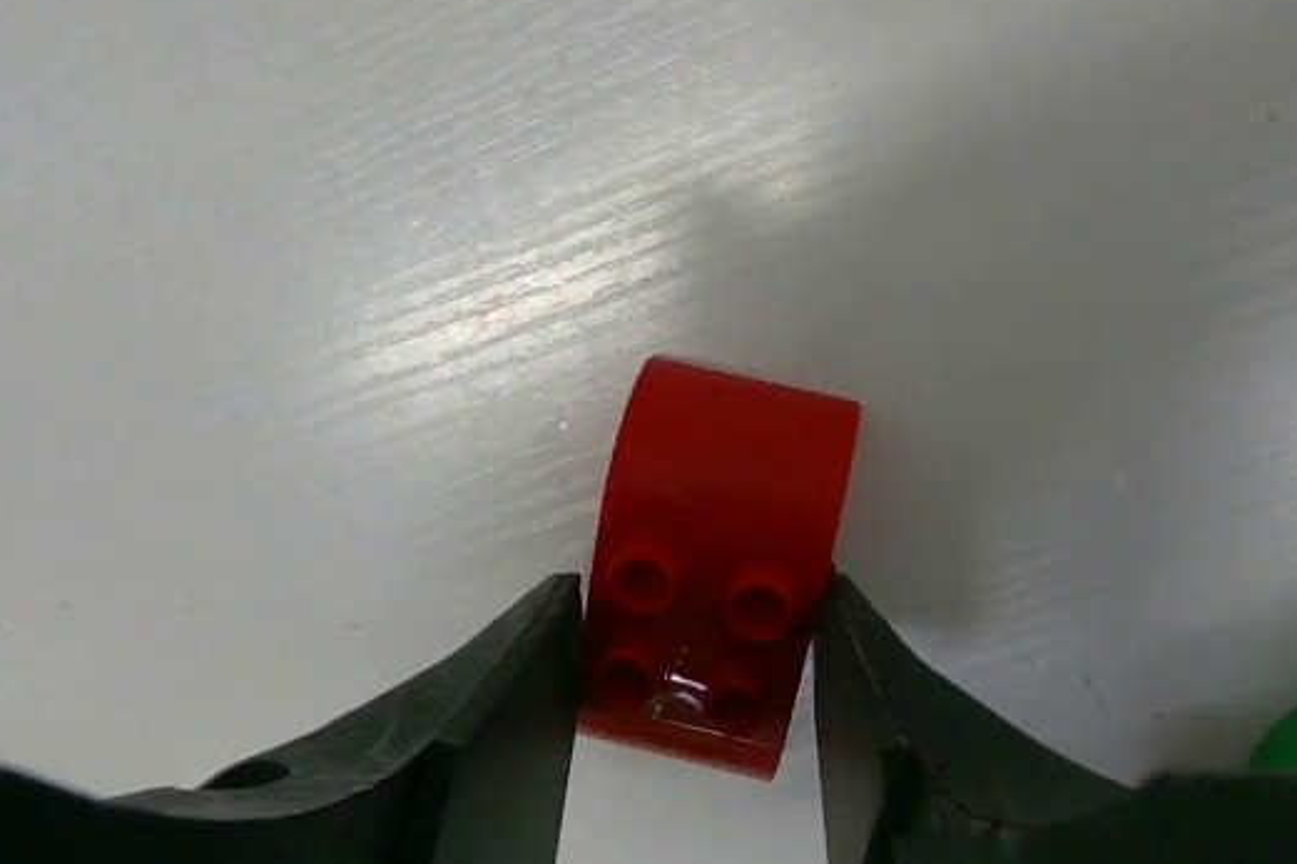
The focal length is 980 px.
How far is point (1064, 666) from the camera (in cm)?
14.8
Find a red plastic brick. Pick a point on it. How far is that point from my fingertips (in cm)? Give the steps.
Where the fingertips would meet: at (695, 599), depth ~ 14.9 cm
Red plastic brick: at (730, 466), depth ~ 12.7 cm
Forward = object depth - fingertip depth = 12.7 - 14.9 = -2.2 cm
Right of the fingertips ~ 0.5 cm
Down from the fingertips ~ -2.0 cm
Straight-line distance = sqrt(forward**2 + right**2 + down**2) = sqrt((-2.2)**2 + 0.5**2 + (-2.0)**2) = 3.0 cm
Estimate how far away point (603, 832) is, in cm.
17.2
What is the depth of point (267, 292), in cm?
14.6
